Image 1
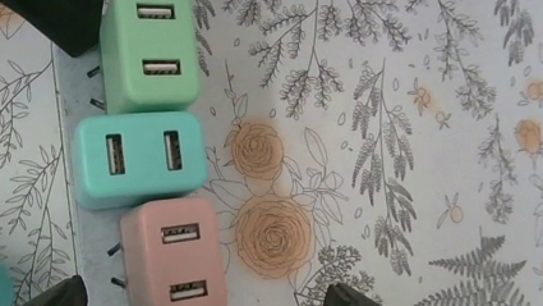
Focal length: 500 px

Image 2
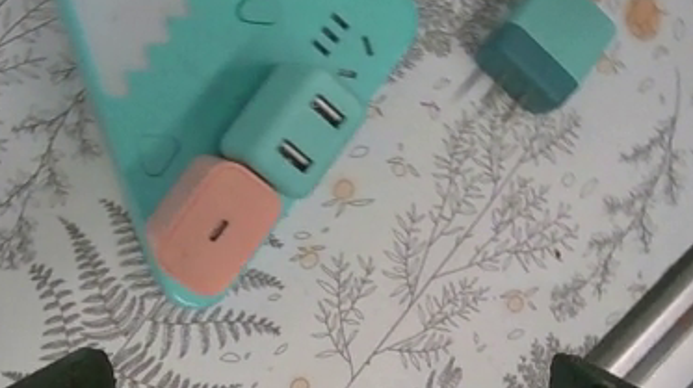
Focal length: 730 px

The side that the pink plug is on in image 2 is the left.
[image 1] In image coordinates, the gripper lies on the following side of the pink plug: right.
